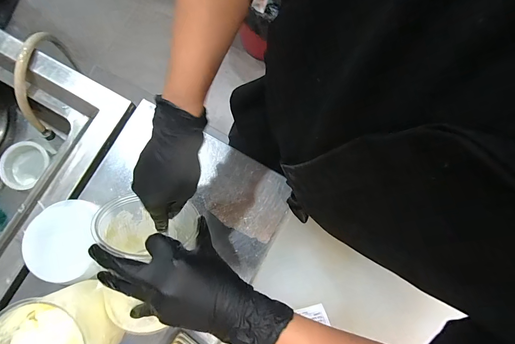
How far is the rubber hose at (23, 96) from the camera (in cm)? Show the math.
Endpoints: (57, 38), (27, 121)
Actual span ≈ 17.2 cm
Apparent span = √((57 − 27)² + (121 − 38)²) = 88 px
Focal length ≈ 290 px
Distance = focal length × actual span / apparent span = 290 × 17.2 / 88 = 56.7 cm
